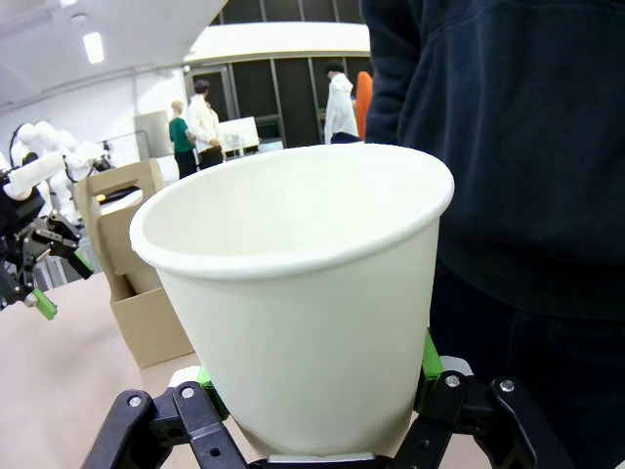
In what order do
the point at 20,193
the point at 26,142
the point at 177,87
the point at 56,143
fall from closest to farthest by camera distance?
the point at 20,193
the point at 26,142
the point at 56,143
the point at 177,87

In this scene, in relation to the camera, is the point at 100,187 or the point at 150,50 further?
the point at 150,50

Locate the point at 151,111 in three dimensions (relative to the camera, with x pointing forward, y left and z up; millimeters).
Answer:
(5442, 2764, 2259)

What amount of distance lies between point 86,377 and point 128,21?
404.2cm

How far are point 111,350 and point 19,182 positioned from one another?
0.836ft

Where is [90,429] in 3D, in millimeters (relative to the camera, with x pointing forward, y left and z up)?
(274, 223, -188)

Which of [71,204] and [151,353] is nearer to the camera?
[151,353]

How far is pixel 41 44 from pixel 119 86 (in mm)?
2623

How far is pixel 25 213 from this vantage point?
1.020 ft

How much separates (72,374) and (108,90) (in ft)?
20.423

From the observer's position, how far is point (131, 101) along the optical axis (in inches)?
205.33

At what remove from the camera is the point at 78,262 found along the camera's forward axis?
1.317 ft

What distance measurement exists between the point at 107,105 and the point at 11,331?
5.934 metres

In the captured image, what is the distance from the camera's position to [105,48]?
3577 millimetres

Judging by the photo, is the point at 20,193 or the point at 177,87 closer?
the point at 20,193

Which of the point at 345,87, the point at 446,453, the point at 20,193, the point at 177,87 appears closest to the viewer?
the point at 446,453

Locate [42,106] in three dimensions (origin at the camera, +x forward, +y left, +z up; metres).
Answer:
(4.412, 4.515, 2.291)

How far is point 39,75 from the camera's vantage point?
345.8cm

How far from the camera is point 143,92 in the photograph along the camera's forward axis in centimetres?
528.7

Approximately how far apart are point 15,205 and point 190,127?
3.992 metres

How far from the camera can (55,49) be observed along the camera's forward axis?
9.354 feet

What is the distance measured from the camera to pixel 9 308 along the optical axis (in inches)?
23.12

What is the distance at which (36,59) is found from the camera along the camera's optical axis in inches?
112.25
